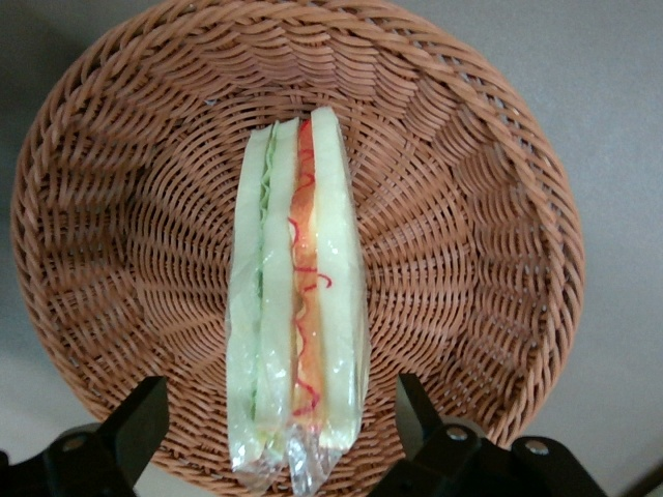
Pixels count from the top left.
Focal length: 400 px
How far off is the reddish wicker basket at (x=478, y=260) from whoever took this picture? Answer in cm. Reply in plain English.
Looks like 22.7 cm.

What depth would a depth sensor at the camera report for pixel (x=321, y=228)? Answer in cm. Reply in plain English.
Estimated at 16.1 cm.

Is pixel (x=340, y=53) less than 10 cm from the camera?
no

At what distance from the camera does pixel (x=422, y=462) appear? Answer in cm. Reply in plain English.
Looks like 9.7 cm.

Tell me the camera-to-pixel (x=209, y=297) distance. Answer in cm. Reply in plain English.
That's 25.6 cm.

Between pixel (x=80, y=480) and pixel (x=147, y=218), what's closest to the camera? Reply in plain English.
Pixel (x=80, y=480), it seems.

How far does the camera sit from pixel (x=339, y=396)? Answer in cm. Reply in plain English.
I'd say 14.4 cm.

